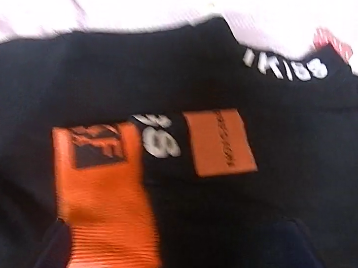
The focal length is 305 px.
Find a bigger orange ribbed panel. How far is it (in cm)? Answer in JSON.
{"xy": [107, 206], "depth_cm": 15.1}
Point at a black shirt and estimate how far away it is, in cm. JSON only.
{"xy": [300, 187], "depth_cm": 18.7}
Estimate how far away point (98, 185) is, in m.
0.160
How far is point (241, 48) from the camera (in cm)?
25.1
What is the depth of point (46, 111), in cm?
18.0
